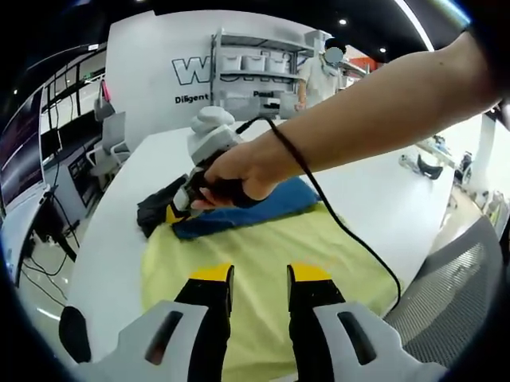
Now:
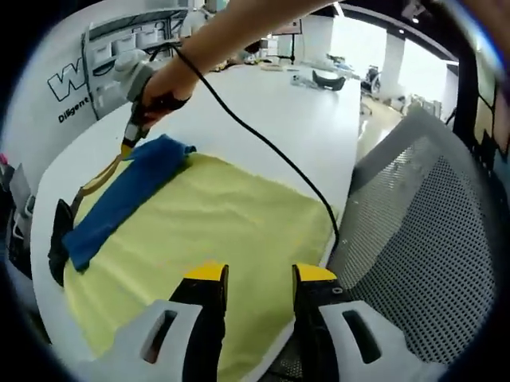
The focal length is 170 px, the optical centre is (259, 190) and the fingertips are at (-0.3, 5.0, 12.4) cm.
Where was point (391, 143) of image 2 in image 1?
[459, 244]
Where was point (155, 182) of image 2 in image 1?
[286, 210]
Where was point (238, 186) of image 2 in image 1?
[347, 241]
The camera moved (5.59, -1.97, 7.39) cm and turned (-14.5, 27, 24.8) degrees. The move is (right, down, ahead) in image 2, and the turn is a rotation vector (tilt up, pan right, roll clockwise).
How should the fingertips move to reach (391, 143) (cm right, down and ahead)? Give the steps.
Same point in image 1: (459, 244)
Lens distortion: too large to triangulate
Depth by eye ~ 19.7 cm
Right of the camera ~ 20.7 cm
Down from the camera ~ -7.4 cm
Offset = (right, down, depth) - fingertips = (20.7, -7.4, 19.7) - (-0.3, 5.0, 12.4) = (21.0, -12.4, 7.3) cm
Would the fingertips close on that exact spot? no
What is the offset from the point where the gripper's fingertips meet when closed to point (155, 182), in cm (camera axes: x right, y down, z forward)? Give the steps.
Same point in image 1: (286, 210)
Lens distortion: too large to triangulate
Depth by eye ~ 22.2 cm
Right of the camera ~ -15.6 cm
Down from the camera ~ -1.2 cm
Offset = (right, down, depth) - fingertips = (-15.6, -1.2, 22.2) - (-0.3, 5.0, 12.4) = (-15.3, -6.2, 9.8) cm
Would the fingertips close on that exact spot? no
